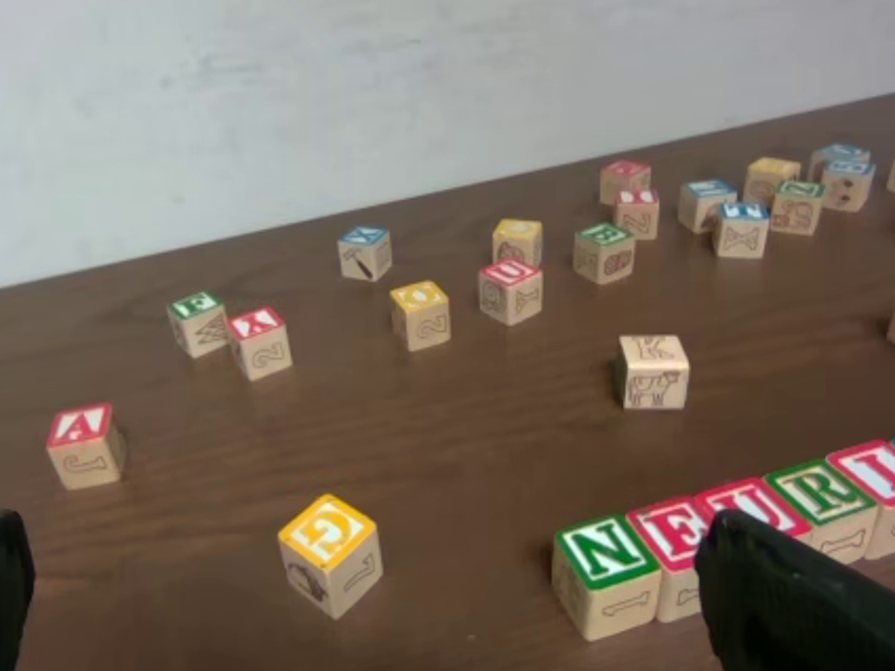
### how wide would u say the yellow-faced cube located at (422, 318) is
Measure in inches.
1.4 inches.

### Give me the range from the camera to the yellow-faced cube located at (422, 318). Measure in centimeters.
42.3 centimeters.

